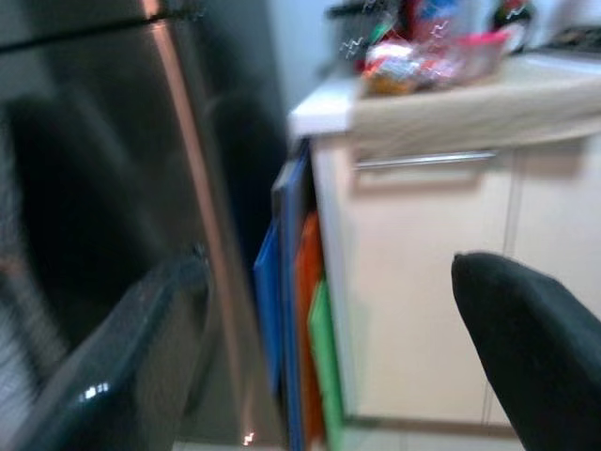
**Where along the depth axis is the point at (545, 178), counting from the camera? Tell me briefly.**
54.6 centimetres.

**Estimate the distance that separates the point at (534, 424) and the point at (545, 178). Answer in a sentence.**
My estimate is 57.2 centimetres.

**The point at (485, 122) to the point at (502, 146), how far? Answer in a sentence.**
It's about 4.2 centimetres.

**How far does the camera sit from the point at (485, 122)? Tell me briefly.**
Maybe 50.3 centimetres.

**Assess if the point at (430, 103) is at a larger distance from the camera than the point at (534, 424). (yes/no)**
Yes.

